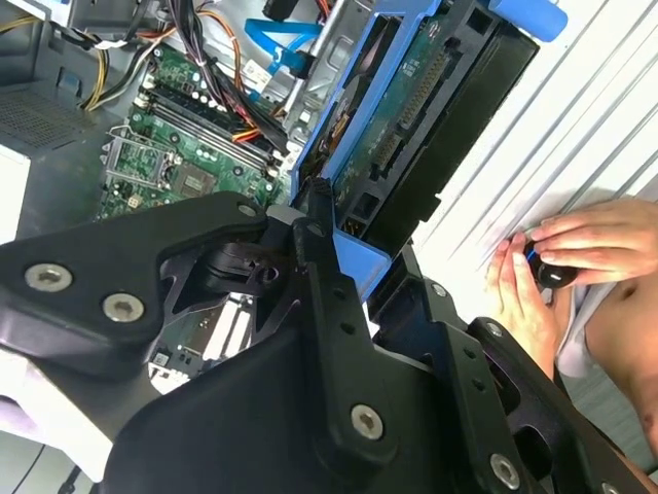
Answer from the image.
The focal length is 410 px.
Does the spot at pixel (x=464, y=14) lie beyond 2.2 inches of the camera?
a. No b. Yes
b. Yes
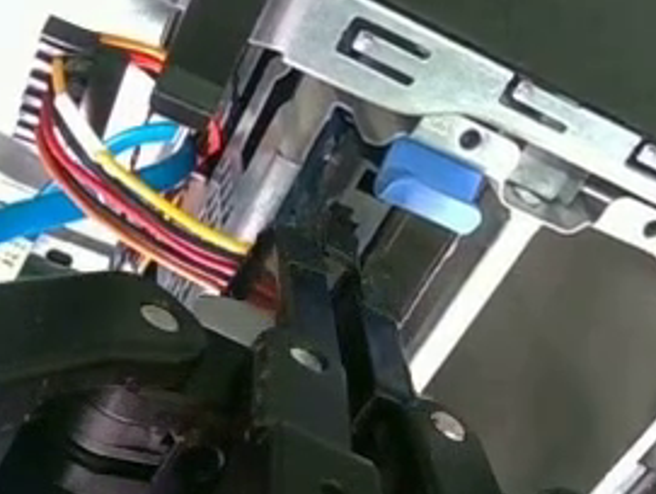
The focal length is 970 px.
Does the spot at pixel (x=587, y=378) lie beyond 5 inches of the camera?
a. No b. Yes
b. Yes
